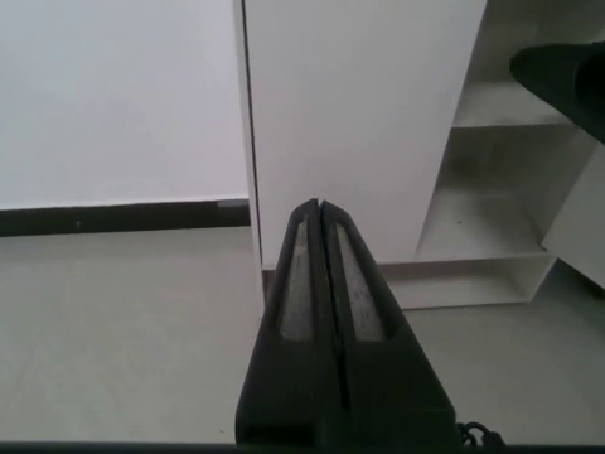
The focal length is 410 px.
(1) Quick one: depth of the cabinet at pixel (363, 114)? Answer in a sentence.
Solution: The range from the camera to the cabinet at pixel (363, 114) is 54.1 cm.
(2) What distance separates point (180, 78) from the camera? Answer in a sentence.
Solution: From the look of it, point (180, 78) is 76.4 cm from the camera.
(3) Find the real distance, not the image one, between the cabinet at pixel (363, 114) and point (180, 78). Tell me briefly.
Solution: Straight-line distance, the cabinet at pixel (363, 114) to point (180, 78): 40.3 cm.
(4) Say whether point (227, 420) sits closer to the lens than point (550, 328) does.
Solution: Yes.
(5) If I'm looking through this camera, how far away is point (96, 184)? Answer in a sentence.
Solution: Point (96, 184) is at a depth of 88.2 cm.
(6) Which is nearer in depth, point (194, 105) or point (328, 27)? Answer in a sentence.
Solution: In the comparison between point (194, 105) and point (328, 27), the closer to the camera is point (328, 27).
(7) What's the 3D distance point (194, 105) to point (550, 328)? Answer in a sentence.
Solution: The actual distance between point (194, 105) and point (550, 328) is close to 84.0 cm.
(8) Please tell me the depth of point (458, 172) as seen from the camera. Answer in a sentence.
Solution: The photo places point (458, 172) at a depth of 92.2 cm.
